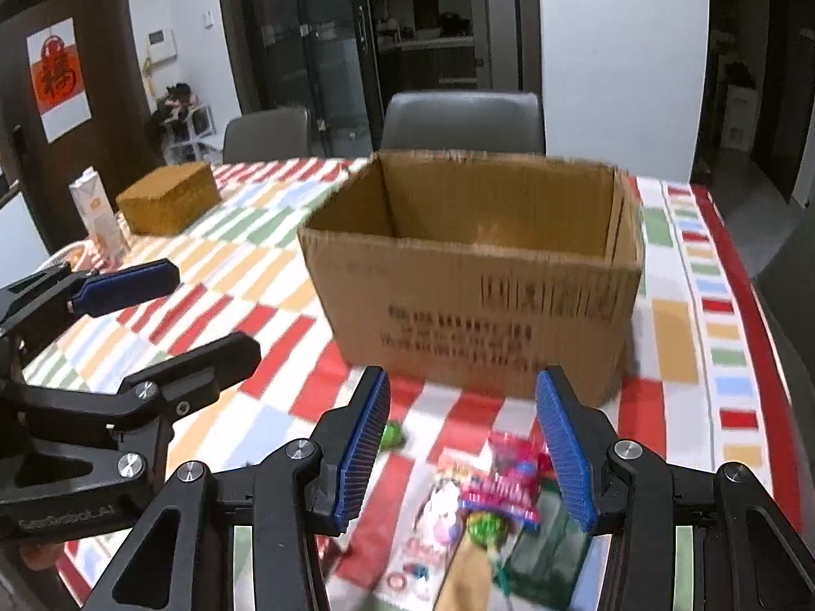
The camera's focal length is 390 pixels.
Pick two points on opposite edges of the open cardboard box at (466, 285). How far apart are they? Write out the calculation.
Real span ≈ 20.6 cm
Edges: (457, 386), (479, 152)
Span in pixels = √((479 - 457)² + (386 - 152)²) = 235 px
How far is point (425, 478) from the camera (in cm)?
26.0
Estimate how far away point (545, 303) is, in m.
0.231
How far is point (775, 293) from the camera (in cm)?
62.7
